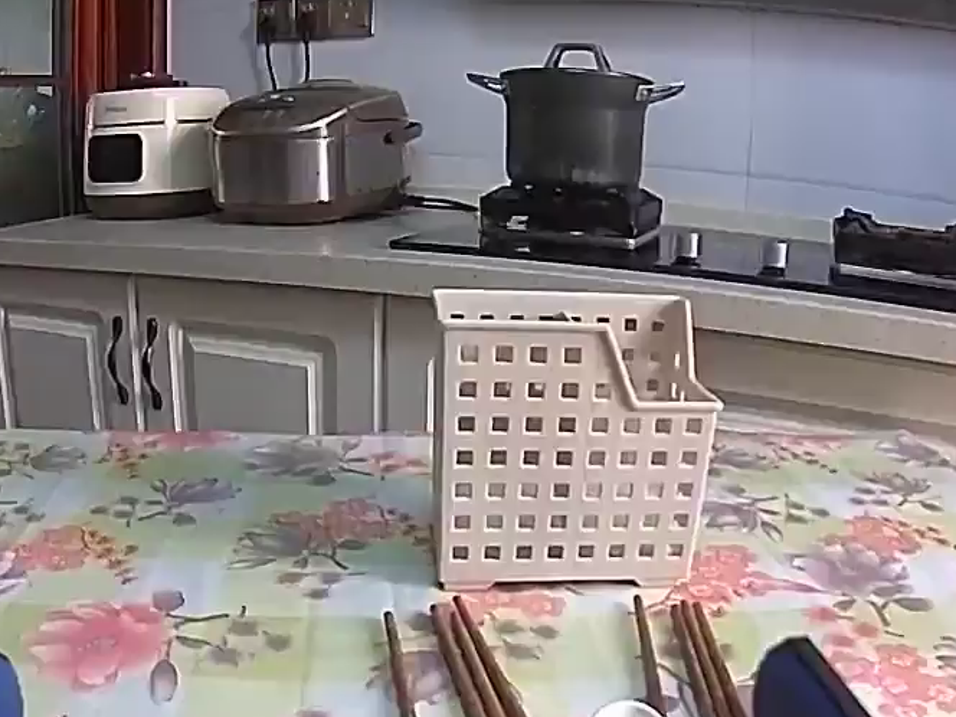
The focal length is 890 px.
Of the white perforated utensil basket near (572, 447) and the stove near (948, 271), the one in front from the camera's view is the white perforated utensil basket.
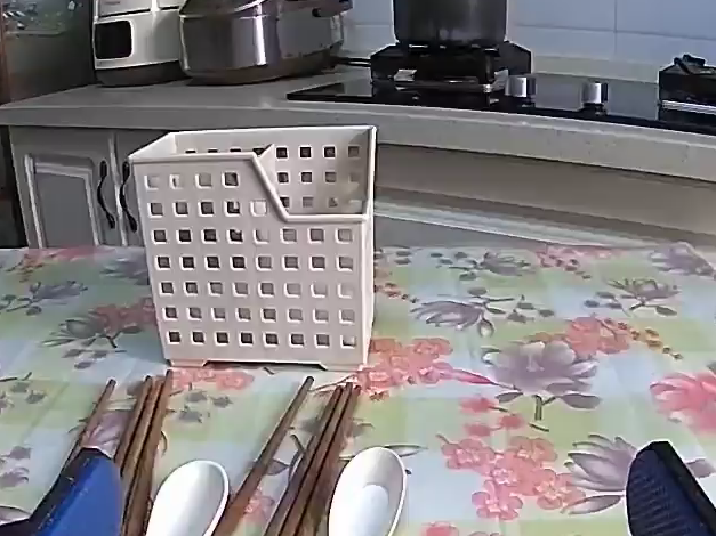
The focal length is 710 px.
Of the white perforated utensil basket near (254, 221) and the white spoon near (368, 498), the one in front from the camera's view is the white spoon.
